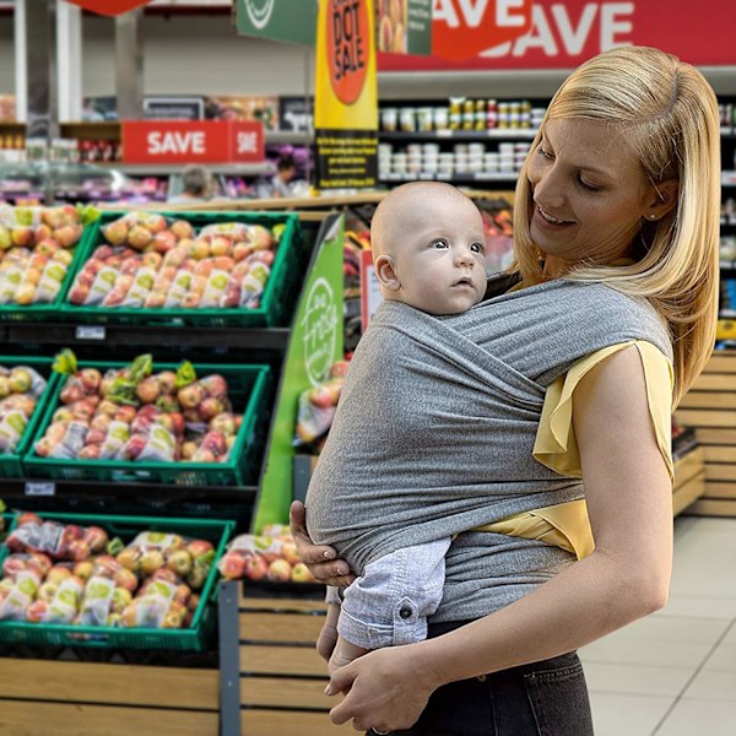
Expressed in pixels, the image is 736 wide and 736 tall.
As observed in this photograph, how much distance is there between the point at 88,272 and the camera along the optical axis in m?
4.31

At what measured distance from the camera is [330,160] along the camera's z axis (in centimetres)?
613

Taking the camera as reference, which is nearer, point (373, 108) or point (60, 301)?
point (60, 301)

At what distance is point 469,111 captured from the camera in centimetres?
1062

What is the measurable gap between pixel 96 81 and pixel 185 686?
56.4 feet

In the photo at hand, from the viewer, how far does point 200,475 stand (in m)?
4.00

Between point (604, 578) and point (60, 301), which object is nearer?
point (604, 578)

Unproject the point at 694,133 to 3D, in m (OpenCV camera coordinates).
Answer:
(0.32, -0.23, 1.40)

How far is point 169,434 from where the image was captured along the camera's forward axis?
4.07 metres

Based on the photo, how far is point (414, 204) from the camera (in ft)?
4.99

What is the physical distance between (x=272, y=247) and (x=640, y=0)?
6.12 m

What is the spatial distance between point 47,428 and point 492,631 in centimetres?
306

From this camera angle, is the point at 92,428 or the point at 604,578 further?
the point at 92,428

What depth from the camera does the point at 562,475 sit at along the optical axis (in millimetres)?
1399

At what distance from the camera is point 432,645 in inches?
52.6

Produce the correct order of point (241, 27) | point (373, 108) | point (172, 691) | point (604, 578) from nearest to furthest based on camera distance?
point (604, 578)
point (172, 691)
point (241, 27)
point (373, 108)

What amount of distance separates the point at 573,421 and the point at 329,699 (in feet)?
8.26

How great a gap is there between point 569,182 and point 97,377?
9.80 feet

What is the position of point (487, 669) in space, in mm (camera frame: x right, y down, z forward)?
(111, 280, 1329)

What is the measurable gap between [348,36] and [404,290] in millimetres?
4862

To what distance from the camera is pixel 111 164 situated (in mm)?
12375

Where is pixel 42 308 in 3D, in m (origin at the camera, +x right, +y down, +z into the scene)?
(-0.97, -0.18, 4.24)

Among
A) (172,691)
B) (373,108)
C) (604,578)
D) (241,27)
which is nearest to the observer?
(604,578)
